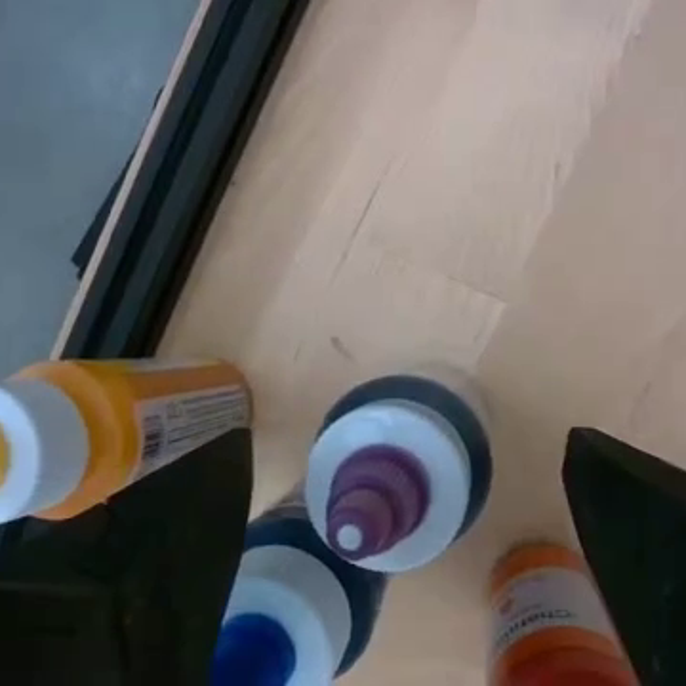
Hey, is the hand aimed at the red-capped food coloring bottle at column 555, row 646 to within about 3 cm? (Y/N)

N.

